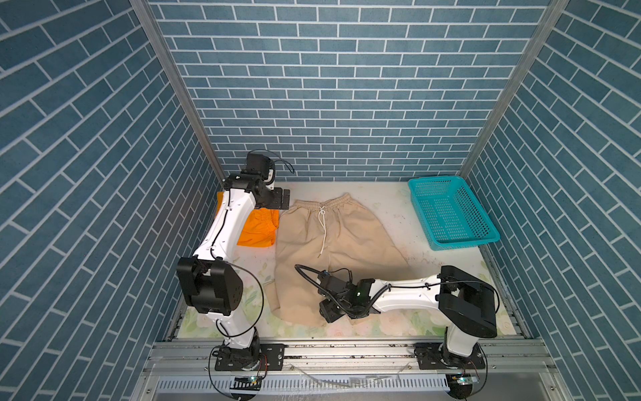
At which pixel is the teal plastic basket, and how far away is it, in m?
(450, 218), 1.107 m
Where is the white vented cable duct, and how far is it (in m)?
(289, 385), 0.710 m
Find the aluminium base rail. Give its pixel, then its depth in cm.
(529, 356), 76.6 cm
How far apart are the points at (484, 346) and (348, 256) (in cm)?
52.0
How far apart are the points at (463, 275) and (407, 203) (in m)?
0.696
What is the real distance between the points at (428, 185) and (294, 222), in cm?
63.5
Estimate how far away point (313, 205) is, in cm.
111.5
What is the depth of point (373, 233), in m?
1.044
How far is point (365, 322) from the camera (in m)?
0.823
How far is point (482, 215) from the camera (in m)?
0.997
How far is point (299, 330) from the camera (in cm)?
80.6
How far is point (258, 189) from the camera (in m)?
0.607
